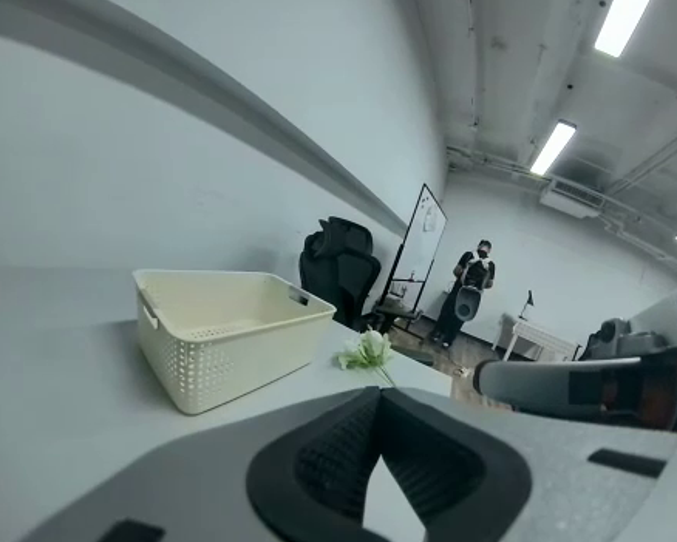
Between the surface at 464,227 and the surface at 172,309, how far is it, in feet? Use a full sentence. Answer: The estimated distance from the surface at 464,227 to the surface at 172,309 is 14.6 feet.
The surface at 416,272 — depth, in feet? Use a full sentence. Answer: The camera sees the surface at 416,272 at a depth of 8.2 feet.
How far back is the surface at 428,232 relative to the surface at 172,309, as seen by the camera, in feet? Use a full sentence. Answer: Along the optical axis, the surface at 428,232 is offset behind the surface at 172,309 by 6.3 feet.
